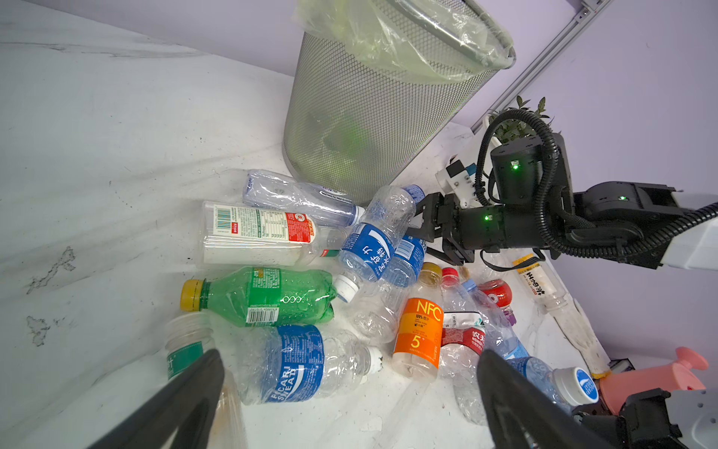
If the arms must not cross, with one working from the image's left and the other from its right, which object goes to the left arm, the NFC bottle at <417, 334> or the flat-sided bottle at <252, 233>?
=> the flat-sided bottle
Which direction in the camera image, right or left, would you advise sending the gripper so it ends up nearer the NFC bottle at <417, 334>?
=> right
